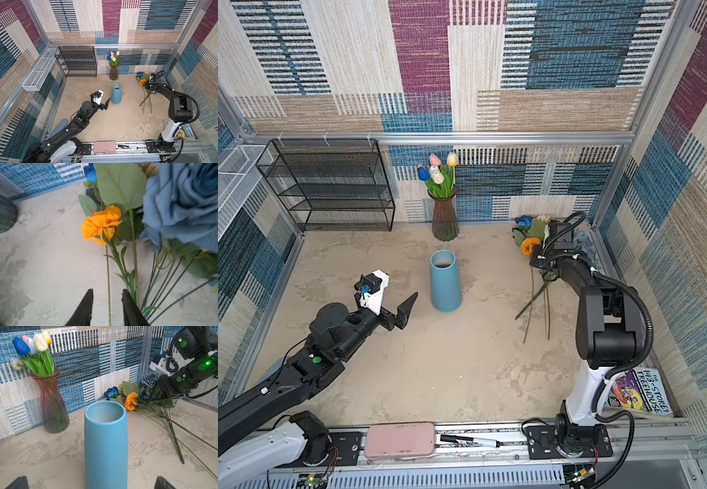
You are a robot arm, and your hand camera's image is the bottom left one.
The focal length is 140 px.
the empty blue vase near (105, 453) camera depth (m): 0.22
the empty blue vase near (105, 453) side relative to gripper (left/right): right
